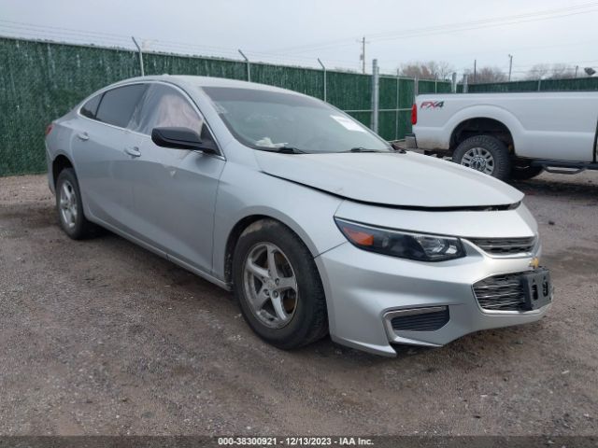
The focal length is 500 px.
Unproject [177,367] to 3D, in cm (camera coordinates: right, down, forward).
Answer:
(-68, 80, 277)

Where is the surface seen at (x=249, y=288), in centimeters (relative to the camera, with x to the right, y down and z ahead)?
(-30, 40, 304)

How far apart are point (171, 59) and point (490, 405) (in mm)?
9983

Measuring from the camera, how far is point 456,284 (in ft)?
7.92

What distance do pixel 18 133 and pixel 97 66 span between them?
201 cm

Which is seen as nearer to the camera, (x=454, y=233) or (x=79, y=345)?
(x=454, y=233)

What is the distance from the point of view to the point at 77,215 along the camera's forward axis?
489cm

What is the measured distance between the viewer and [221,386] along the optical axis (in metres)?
2.59

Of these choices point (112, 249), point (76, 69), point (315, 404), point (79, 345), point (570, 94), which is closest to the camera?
point (315, 404)

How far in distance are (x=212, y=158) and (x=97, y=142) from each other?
67.3 inches

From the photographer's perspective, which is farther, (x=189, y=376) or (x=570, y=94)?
(x=570, y=94)

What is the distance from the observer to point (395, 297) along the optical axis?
243cm

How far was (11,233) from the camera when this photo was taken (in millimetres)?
5391

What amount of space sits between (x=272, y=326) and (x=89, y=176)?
102 inches

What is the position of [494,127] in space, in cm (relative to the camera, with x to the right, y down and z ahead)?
(320, -158, 818)

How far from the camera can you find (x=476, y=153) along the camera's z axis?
8.19 meters

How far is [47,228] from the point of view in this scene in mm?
5609

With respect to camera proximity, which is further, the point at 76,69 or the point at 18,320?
the point at 76,69

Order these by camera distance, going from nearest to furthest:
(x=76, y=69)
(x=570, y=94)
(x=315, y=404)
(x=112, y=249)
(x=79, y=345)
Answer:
(x=315, y=404), (x=79, y=345), (x=112, y=249), (x=570, y=94), (x=76, y=69)

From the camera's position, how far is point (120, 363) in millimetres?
2791

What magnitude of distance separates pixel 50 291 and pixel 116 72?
745cm

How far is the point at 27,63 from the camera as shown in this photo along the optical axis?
29.3 ft

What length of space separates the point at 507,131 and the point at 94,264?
260 inches
